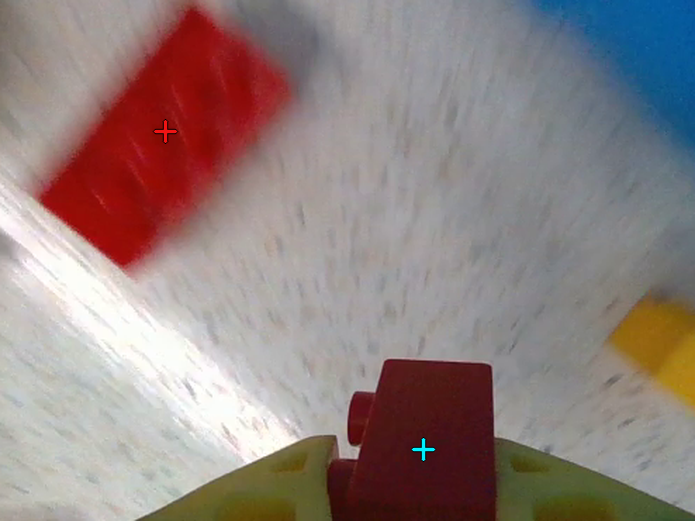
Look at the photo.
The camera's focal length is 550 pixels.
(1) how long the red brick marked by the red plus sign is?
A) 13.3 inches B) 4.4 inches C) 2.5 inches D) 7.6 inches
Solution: C) 2.5 inches
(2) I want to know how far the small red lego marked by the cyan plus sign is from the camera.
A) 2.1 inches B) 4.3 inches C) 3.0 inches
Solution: C) 3.0 inches
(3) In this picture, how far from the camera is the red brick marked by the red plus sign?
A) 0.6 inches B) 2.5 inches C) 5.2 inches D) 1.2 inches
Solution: C) 5.2 inches
